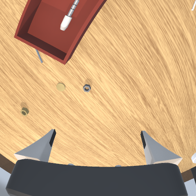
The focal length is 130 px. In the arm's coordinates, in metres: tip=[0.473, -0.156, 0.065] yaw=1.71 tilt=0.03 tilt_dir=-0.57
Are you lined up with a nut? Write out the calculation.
Nut: at (85, 89)
Going straight down, the gripper lands at: (101, 80)
Gap right in the picture ≈ -0.031 m
Gap up in the picture ≈ -0.017 m
Picture right, in the arm's axes = (cos(yaw), sin(yaw)) = (cos(1.71), sin(1.71)) = (-0.139, 0.990)
Picture up, in the arm's axes = (-sin(yaw), cos(yaw)) = (-0.990, -0.139)
Move = gap right · picture right + gap up · picture up = -0.031 · (-0.139, 0.990) + (-0.017) · (-0.990, -0.139) = (0.021, -0.028) m
Goal = tip + move = (0.473, -0.156) + (0.021, -0.028) = (0.494, -0.184) m
Distance to move = √(0.021² + (-0.028)²) = 0.035 m
Lined up (within 0.02 m)? 0.035 ≥ 0.02, so no
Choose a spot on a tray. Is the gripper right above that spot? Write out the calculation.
Tray: at (48, 23)
Going straight down, the gripper lands at: (101, 80)
Gap right in the picture ≈ -0.089 m
Gap up in the picture ≈ 0.109 m
Picture right, in the arm's axes = (cos(yaw), sin(yaw)) = (cos(1.71), sin(1.71)) = (-0.139, 0.990)
Picture up, in the arm's axes = (-sin(yaw), cos(yaw)) = (-0.990, -0.139)
Move = gap right · picture right + gap up · picture up = -0.089 · (-0.139, 0.990) + 0.109 · (-0.990, -0.139) = (-0.096, -0.103) m
Goal = tip + move = (0.473, -0.156) + (-0.096, -0.103) = (0.377, -0.259) m
Distance to move = √((-0.096)² + (-0.103)²) = 0.141 m
Lined up (within 0.02 m)? 0.141 ≥ 0.02, so no
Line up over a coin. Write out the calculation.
Coin: at (61, 87)
Going straight down, the gripper lands at: (101, 80)
Gap right in the picture ≈ -0.081 m
Gap up in the picture ≈ -0.013 m
Picture right, in the arm's axes = (cos(yaw), sin(yaw)) = (cos(1.71), sin(1.71)) = (-0.139, 0.990)
Picture up, in the arm's axes = (-sin(yaw), cos(yaw)) = (-0.990, -0.139)
Move = gap right · picture right + gap up · picture up = -0.081 · (-0.139, 0.990) + (-0.013) · (-0.990, -0.139) = (0.024, -0.078) m
Goal = tip + move = (0.473, -0.156) + (0.024, -0.078) = (0.497, -0.234) m
Distance to move = √(0.024² + (-0.078)²) = 0.082 m
Lined up to begin with (within 0.02 m)? 0.082 ≥ 0.02, so no
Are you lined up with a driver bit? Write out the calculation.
Driver bit: at (39, 56)
Going straight down, the gripper lands at: (101, 80)
Gap right in the picture ≈ -0.114 m
Gap up in the picture ≈ 0.053 m
Picture right, in the arm's axes = (cos(yaw), sin(yaw)) = (cos(1.71), sin(1.71)) = (-0.139, 0.990)
Picture up, in the arm's axes = (-sin(yaw), cos(yaw)) = (-0.990, -0.139)
Move = gap right · picture right + gap up · picture up = -0.114 · (-0.139, 0.990) + 0.053 · (-0.990, -0.139) = (-0.037, -0.120) m
Goal = tip + move = (0.473, -0.156) + (-0.037, -0.120) = (0.436, -0.276) m
Distance to move = √((-0.037)² + (-0.120)²) = 0.126 m
Lined up (within 0.02 m)? 0.126 ≥ 0.02, so no
